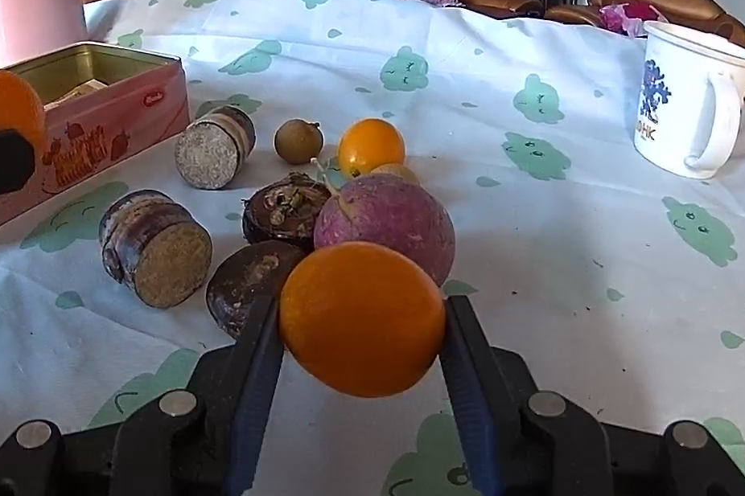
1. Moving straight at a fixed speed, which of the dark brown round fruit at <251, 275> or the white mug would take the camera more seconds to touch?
the white mug
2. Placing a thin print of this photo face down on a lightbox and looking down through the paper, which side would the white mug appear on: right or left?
left
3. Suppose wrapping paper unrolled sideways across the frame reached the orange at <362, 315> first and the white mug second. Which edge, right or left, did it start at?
left
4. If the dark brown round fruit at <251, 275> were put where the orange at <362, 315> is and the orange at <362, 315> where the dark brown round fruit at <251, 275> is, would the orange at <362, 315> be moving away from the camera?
yes
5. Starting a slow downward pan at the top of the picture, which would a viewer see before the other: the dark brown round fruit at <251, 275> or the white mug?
the white mug
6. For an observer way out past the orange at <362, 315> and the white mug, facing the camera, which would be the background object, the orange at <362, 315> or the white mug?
the orange
